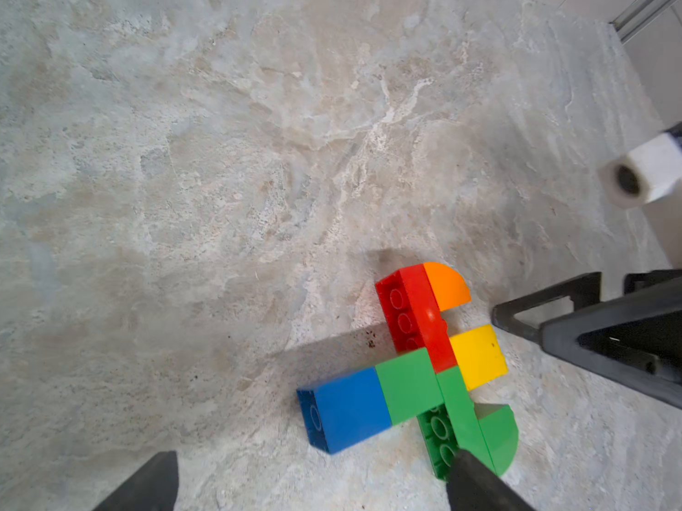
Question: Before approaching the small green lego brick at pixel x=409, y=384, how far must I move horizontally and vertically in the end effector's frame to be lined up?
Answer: It's 5.5 cm right and 3.7 cm down in the gripper's frame.

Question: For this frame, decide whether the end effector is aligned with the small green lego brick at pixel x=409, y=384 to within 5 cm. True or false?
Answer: False

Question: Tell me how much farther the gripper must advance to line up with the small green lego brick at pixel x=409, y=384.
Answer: 7.0 cm in the pointing direction.

